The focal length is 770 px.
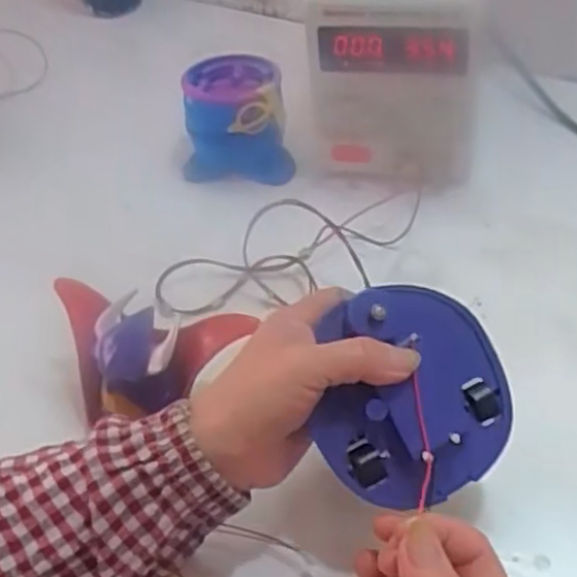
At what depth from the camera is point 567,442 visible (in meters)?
0.45

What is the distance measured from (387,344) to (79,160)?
460mm

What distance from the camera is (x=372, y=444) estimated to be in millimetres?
380

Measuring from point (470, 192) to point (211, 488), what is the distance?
35.4cm

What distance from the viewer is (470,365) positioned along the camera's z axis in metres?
0.40

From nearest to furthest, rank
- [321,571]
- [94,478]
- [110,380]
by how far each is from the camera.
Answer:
[94,478], [321,571], [110,380]

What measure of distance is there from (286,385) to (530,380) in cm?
21.1

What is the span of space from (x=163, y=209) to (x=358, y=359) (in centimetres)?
35.4

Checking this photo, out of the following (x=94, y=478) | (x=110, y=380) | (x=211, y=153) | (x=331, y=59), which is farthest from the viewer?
(x=211, y=153)

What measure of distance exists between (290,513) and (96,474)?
14.0 cm

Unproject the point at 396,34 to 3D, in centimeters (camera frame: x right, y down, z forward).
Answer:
(7.9, -18.4, 56.7)

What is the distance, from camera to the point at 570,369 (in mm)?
490

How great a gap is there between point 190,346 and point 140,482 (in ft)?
0.42

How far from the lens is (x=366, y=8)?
1.804ft

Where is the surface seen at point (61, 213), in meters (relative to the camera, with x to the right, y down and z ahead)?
(-0.197, -0.065, 0.687)

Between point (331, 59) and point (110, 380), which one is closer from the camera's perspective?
point (110, 380)

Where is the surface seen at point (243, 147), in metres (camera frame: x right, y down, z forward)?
(-0.036, -0.114, 0.637)

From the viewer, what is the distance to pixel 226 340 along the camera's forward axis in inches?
18.28

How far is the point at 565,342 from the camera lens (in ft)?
1.67

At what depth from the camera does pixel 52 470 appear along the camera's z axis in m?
0.36

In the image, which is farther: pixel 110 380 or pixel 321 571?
pixel 110 380

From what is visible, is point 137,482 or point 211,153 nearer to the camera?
point 137,482

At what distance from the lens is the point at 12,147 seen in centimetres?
75.0
